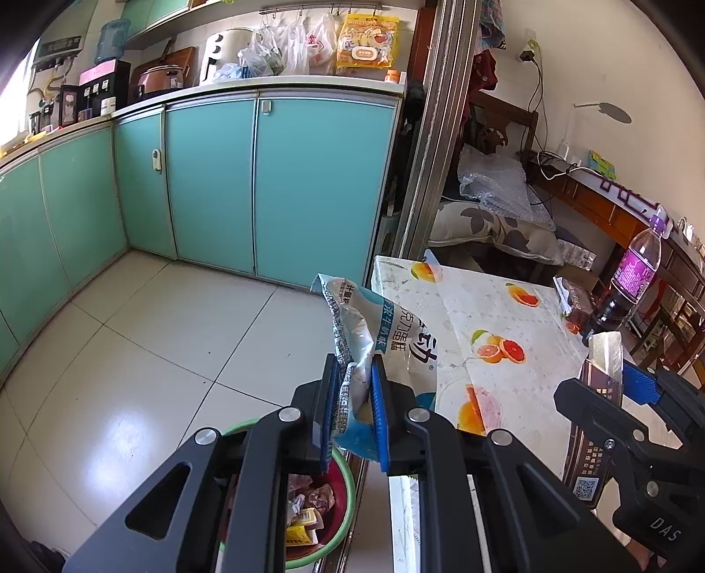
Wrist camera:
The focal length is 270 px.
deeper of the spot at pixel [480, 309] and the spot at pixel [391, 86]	spot at pixel [391, 86]
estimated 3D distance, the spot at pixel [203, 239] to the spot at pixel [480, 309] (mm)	1013
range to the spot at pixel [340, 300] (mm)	124
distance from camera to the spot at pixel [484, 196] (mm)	692
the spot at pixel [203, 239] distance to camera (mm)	950
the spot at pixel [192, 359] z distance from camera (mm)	706
